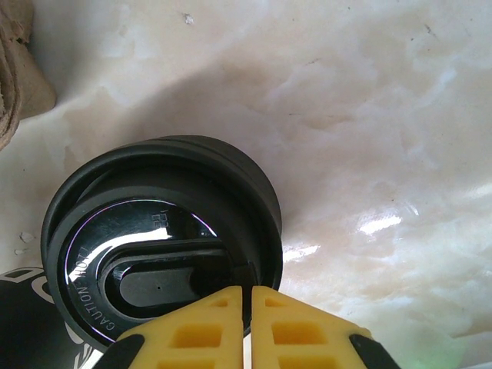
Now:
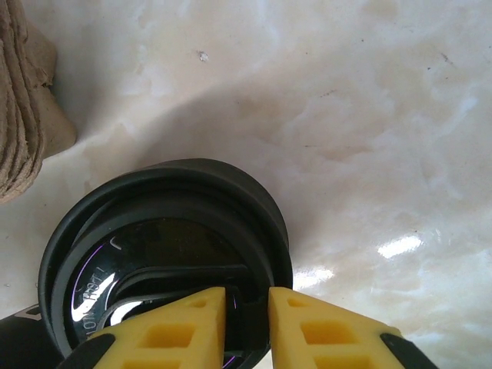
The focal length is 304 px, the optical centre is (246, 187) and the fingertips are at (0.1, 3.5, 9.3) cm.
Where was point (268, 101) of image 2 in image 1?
[254, 67]
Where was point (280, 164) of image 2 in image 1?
[264, 132]
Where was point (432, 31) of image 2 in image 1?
[417, 2]
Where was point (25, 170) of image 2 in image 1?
[2, 126]
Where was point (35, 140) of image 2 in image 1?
[12, 95]
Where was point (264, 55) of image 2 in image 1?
[251, 20]
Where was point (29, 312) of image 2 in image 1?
[9, 275]
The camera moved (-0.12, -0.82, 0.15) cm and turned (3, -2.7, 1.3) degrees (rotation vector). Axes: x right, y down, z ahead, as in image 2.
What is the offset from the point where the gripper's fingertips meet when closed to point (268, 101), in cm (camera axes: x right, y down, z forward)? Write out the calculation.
Match in image 1: (254, 67)
Lens distortion: small
Corrected for the turn = (254, 67) rotated by (-3, 2.7, -1.3) degrees = (266, 85)
Shift in y = 85 - 101 = -16 px
Pixels from centre = 85 - 187 = -102 px
Depth = (focal length × move down - pixels from centre × move ahead) / shift = (304 × (-0.82) - (-102) × 0.15) / (-16) = (-249.28 - (-15.3)) / (-16) = -233.98 / (-16) = 14.6 cm
Right of the camera = (x - centre x) × depth / focal length = (268 - 246) × 14.6 / 304 = 1.1 cm
Down from the camera = (y - centre y) × depth / focal length = (101 - 187) × 14.6 / 304 = -4.1 cm
Offset = (right, down, depth) - fingertips = (1.1, -4.1, 14.6) - (0.1, 3.5, 9.3) = (1.0, -7.6, 5.3) cm
If I closed now, would that point be between the fingertips? no
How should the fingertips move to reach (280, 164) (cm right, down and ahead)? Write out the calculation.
Match in image 1: (264, 132)
Lens distortion: small
Corrected for the turn = (264, 132) rotated by (-3, 2.7, -1.3) degrees = (277, 148)
Shift in y = 148 - 164 = -16 px
Pixels from centre = 148 - 187 = -39 px
Depth = (focal length × move down - pixels from centre × move ahead) / shift = (304 × (-0.82) - (-39) × 0.15) / (-16) = (-249.28 - (-5.85)) / (-16) = -243.43 / (-16) = 15.2 cm
Right of the camera = (x - centre x) × depth / focal length = (280 - 246) × 15.2 / 304 = 1.7 cm
Down from the camera = (y - centre y) × depth / focal length = (164 - 187) × 15.2 / 304 = -1.1 cm
Offset = (right, down, depth) - fingertips = (1.7, -1.1, 15.2) - (0.1, 3.5, 9.3) = (1.6, -4.6, 5.9) cm
If I closed now, would that point be between the fingertips? no
